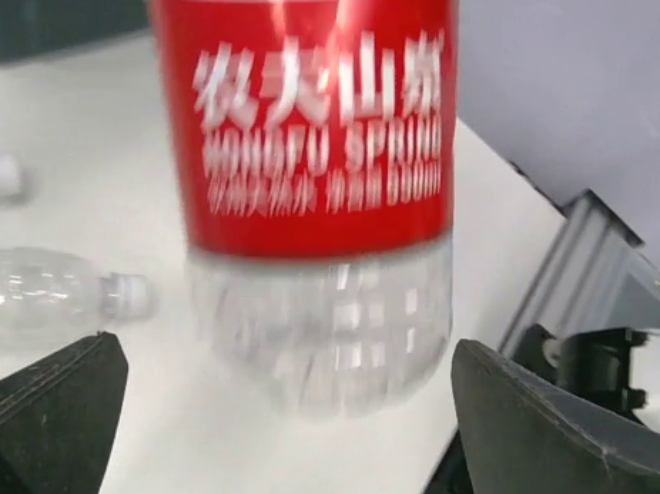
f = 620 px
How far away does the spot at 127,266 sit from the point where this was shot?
About 467 millimetres.
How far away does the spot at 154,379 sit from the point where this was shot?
About 442 millimetres.
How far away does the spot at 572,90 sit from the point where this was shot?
About 666 millimetres.
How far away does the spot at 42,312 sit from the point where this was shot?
About 426 millimetres.
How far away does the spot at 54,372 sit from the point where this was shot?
About 110 millimetres.
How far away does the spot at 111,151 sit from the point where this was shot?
About 500 millimetres.
